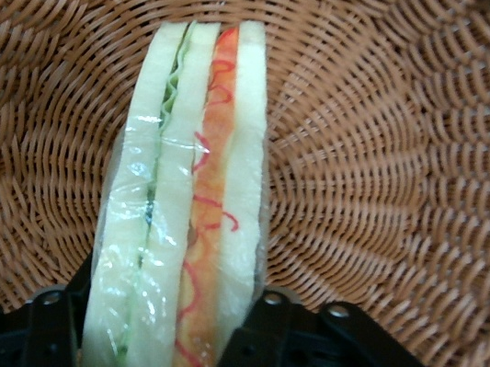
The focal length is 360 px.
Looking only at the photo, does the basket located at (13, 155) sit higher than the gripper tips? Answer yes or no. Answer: Yes
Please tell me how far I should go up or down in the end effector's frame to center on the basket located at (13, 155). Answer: 45 mm up
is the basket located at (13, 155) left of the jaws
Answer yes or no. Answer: Yes
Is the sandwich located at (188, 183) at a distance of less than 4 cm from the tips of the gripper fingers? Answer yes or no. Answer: No
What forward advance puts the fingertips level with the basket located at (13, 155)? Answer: Around 35 mm
